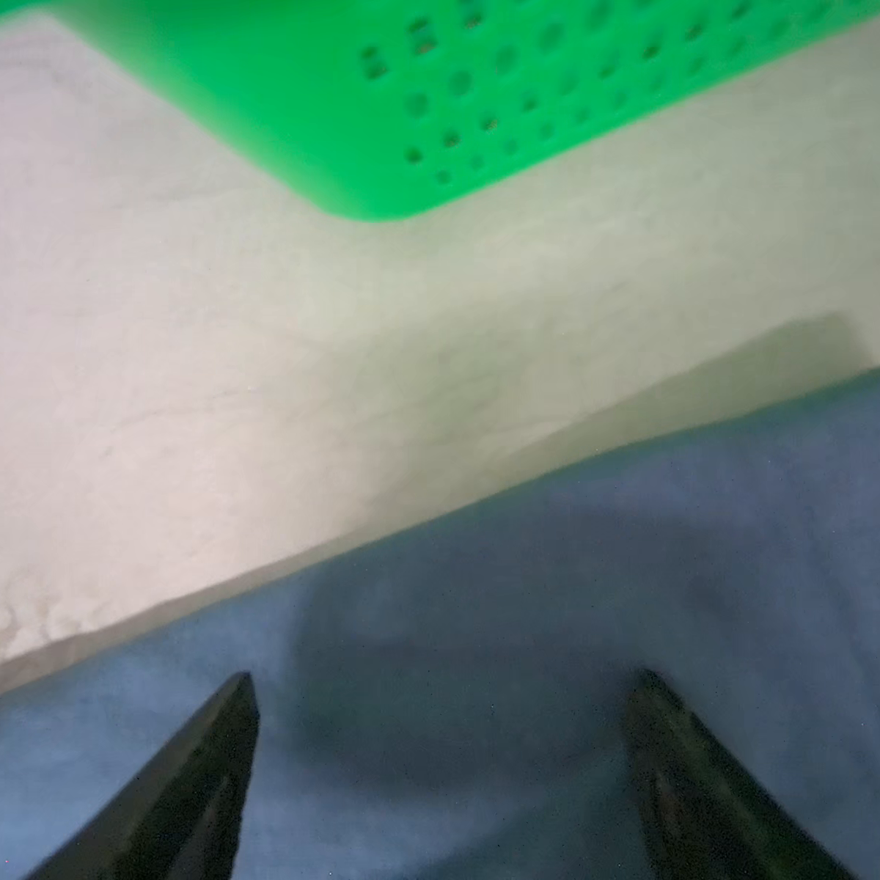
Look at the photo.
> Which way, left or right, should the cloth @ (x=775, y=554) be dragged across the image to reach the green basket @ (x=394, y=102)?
left
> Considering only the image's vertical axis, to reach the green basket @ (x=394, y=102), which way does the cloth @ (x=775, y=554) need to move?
up
